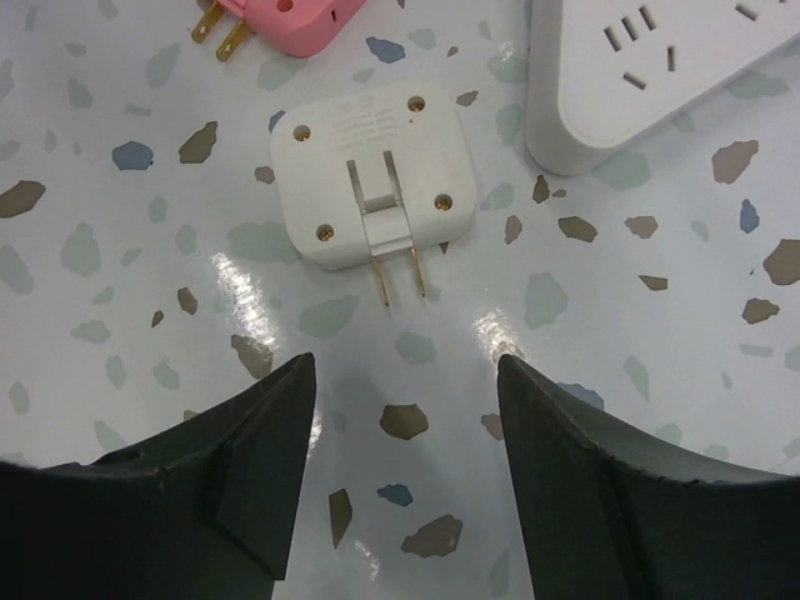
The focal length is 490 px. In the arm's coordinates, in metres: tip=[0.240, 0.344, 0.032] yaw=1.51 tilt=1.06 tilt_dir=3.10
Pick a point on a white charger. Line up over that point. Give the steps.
White charger: pixel (376, 178)
Where the gripper would land: (407, 370)
Error right in the image ≈ -0.010 m
Error up in the image ≈ 0.062 m
Image right, in the arm's axes = (cos(yaw), sin(yaw)) = (cos(1.51), sin(1.51)) = (0.061, 0.998)
Image up, in the arm's axes = (-sin(yaw), cos(yaw)) = (-0.998, 0.061)
Move = error right * image right + error up * image up = -0.010 * (0.061, 0.998) + 0.062 * (-0.998, 0.061) = (-0.062, -0.006) m
Goal = tip + move = (0.240, 0.344) + (-0.062, -0.006) = (0.178, 0.338) m
Length of the move = sqrt((-0.062)^2 + (-0.006)^2) = 0.062 m
Lined up to begin with (within 0.02 m)? 0.062 >= 0.02, so no
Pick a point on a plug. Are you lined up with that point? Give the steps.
Plug: pixel (298, 25)
Where the gripper would land: (407, 370)
Error right in the image ≈ -0.037 m
Error up in the image ≈ 0.118 m
Image right, in the arm's axes = (cos(yaw), sin(yaw)) = (cos(1.51), sin(1.51)) = (0.061, 0.998)
Image up, in the arm's axes = (-sin(yaw), cos(yaw)) = (-0.998, 0.061)
Move = error right * image right + error up * image up = -0.037 * (0.061, 0.998) + 0.118 * (-0.998, 0.061) = (-0.120, -0.030) m
Goal = tip + move = (0.240, 0.344) + (-0.120, -0.030) = (0.120, 0.314) m
Length of the move = sqrt((-0.120)^2 + (-0.030)^2) = 0.124 m
Lined up (within 0.02 m)? 0.124 >= 0.02, so no
